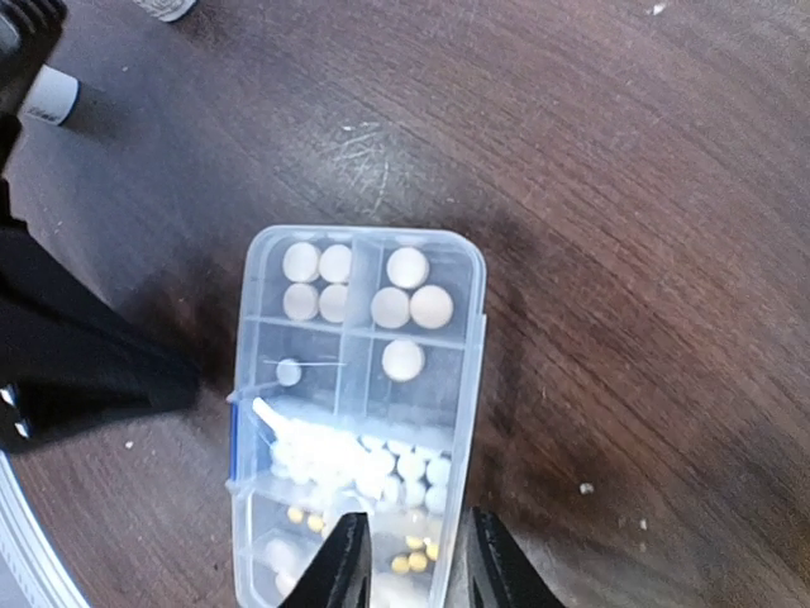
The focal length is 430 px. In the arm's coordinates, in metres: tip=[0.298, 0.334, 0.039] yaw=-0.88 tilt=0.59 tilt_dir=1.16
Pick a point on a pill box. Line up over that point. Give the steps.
Pill box: at (324, 462)
Where the gripper would land: (431, 513)
Gap right in the image ≈ -0.031 m
Gap up in the image ≈ 0.011 m
Image right, in the arm's axes = (cos(yaw), sin(yaw)) = (cos(-0.88), sin(-0.88)) = (0.637, -0.771)
Image up, in the arm's axes = (-sin(yaw), cos(yaw)) = (0.771, 0.637)
Move = gap right * image right + gap up * image up = -0.031 * (0.637, -0.771) + 0.011 * (0.771, 0.637) = (-0.011, 0.031) m
New position = tip + move = (0.298, 0.334) + (-0.011, 0.031) = (0.287, 0.365) m
Distance to move = sqrt((-0.011)^2 + 0.031^2) = 0.033 m
Lined up before the move (within 0.02 m)? 0.033 >= 0.02, so no
